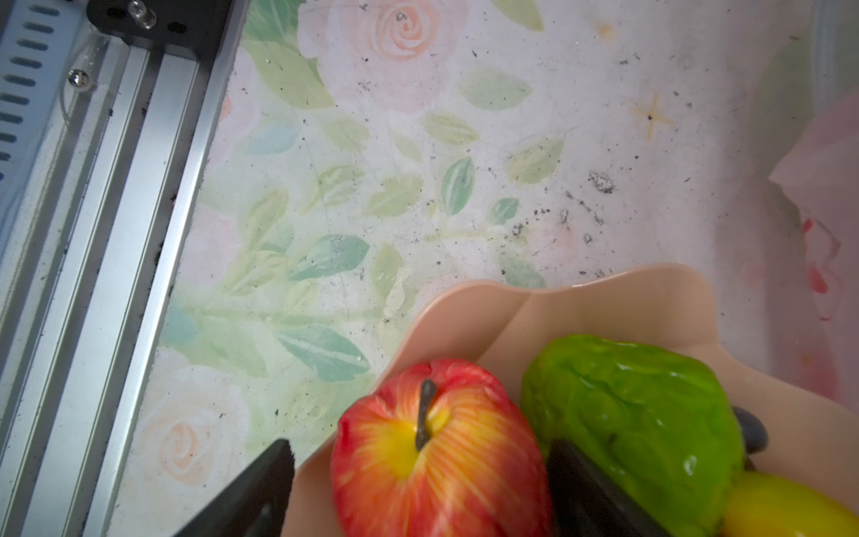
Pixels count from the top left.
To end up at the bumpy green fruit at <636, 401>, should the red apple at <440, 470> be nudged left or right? right
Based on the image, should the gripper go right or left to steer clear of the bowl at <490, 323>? left
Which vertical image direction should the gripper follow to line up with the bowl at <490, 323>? up
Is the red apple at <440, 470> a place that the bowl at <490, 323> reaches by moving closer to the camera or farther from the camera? closer
